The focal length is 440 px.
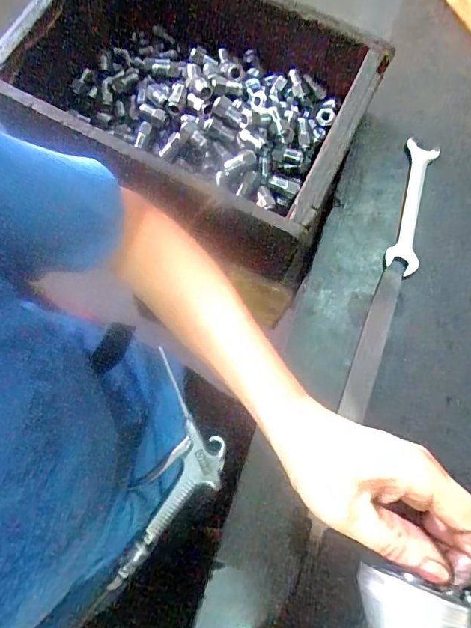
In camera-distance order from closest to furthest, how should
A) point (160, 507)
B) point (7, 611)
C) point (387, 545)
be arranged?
point (387, 545)
point (7, 611)
point (160, 507)

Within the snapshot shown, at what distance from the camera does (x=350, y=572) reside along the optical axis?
0.381 m

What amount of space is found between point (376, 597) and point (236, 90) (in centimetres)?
42.9

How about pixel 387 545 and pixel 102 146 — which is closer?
pixel 387 545

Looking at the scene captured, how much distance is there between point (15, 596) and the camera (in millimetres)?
274

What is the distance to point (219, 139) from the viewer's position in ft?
1.470

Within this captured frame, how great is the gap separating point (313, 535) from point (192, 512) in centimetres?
15.8

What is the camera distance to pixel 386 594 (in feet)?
0.767

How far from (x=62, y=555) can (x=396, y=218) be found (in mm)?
449

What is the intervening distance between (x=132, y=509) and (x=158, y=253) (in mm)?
311

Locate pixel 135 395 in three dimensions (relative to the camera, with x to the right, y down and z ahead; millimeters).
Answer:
(-114, 92, 510)

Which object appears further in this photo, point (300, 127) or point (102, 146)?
point (300, 127)

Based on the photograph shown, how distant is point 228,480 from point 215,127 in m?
0.385

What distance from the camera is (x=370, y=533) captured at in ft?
0.790

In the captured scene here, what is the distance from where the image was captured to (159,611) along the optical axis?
0.477 m

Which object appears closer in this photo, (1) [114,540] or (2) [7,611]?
(2) [7,611]

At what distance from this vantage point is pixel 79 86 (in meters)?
0.498

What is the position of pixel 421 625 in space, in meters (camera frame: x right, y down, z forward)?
(0.087, 0.145, 0.227)

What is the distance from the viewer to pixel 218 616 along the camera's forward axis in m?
0.383

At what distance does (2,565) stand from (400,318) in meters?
0.394

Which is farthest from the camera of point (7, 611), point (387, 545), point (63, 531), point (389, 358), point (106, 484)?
point (389, 358)

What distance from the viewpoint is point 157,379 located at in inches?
20.38

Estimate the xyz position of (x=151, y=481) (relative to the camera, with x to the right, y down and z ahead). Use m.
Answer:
(-0.094, 0.184, 0.503)
